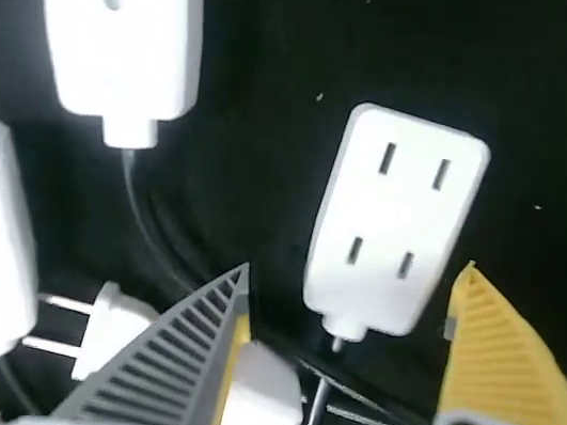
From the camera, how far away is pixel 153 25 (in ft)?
0.33

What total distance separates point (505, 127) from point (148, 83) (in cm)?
8.5

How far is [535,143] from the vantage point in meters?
0.12

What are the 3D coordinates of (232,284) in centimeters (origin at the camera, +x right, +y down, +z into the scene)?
(-1.2, 1.7, 11.8)

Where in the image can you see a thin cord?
(148, 221)

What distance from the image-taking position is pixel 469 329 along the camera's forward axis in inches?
4.05

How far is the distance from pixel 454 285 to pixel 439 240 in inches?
0.75

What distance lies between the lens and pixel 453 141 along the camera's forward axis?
4.20 inches

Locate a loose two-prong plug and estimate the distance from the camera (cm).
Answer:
(105, 323), 12.3 cm

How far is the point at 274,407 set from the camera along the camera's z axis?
0.11m

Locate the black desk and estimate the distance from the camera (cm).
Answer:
(548,82), 11.6 cm

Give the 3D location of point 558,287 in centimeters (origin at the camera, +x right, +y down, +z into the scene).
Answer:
(7.2, 2.0, 12.8)

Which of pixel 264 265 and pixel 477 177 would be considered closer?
pixel 477 177

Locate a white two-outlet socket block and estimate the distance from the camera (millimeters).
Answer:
(398, 221), 111 millimeters

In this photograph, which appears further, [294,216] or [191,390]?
[294,216]

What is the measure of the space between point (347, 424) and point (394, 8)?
4.44 inches

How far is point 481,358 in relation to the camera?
95 millimetres

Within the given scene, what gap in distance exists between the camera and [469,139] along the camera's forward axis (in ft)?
0.35

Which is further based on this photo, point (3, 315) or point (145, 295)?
point (145, 295)

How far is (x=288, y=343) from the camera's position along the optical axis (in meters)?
0.13

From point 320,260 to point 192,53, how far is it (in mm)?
55
